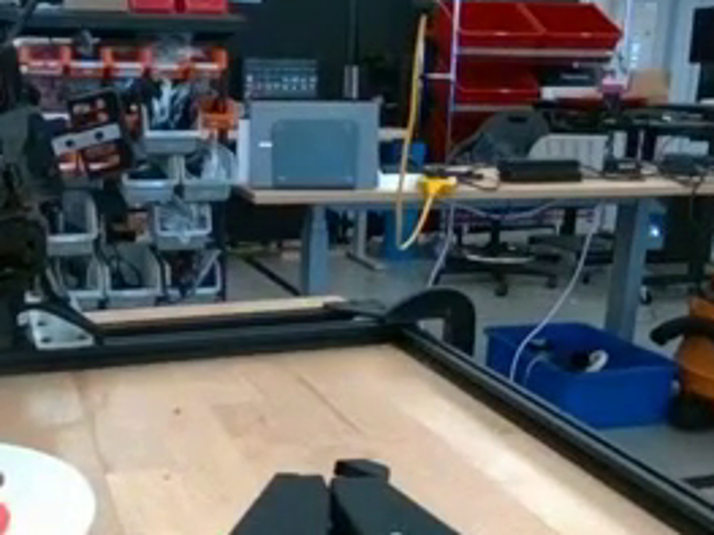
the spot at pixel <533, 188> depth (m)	2.66
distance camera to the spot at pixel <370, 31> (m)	4.36
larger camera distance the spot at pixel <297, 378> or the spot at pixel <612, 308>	spot at pixel <612, 308>
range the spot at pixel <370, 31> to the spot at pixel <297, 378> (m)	3.83
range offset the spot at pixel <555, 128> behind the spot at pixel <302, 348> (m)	2.36
